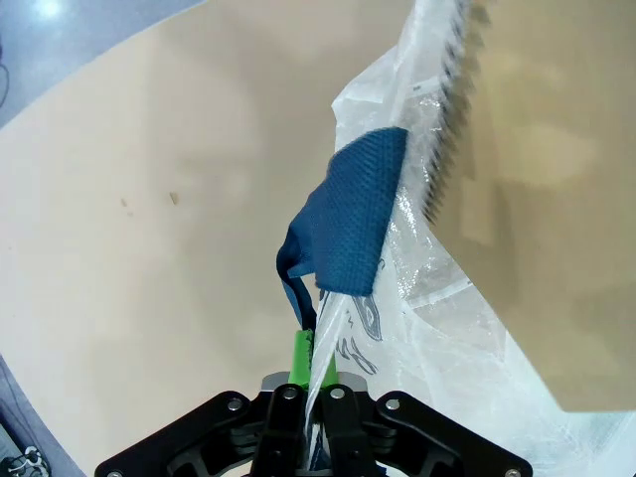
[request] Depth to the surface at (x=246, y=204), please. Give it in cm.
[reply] ~35.7 centimetres
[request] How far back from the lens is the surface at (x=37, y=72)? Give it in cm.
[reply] ~30.3 centimetres
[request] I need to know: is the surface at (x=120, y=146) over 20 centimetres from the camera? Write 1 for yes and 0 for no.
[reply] 1
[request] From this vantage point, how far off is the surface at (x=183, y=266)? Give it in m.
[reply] ~0.362 metres
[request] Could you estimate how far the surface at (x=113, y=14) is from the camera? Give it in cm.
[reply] ~30.4 centimetres
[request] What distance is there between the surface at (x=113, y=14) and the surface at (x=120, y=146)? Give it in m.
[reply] ~0.163 metres
